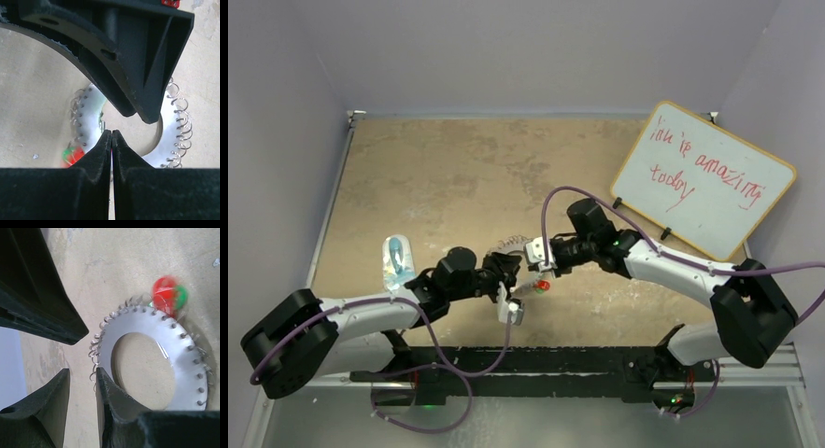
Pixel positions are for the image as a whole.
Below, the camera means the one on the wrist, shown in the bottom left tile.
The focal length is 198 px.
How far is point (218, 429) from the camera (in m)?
0.03
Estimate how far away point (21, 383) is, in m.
0.66
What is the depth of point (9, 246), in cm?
10.0
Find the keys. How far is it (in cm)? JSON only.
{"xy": [169, 296], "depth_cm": 17.5}
